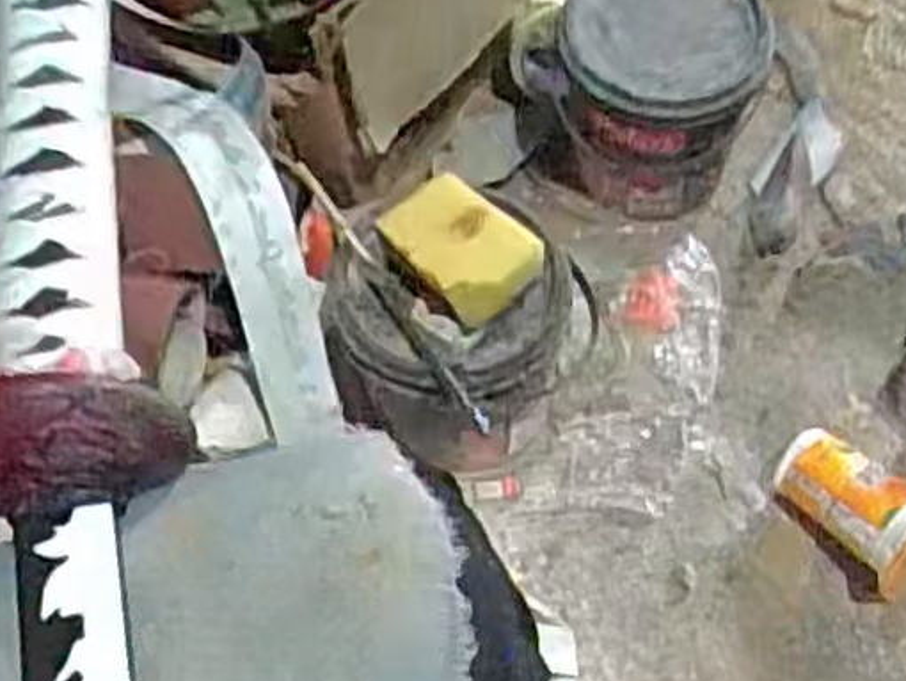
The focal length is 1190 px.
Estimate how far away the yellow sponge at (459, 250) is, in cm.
61.0
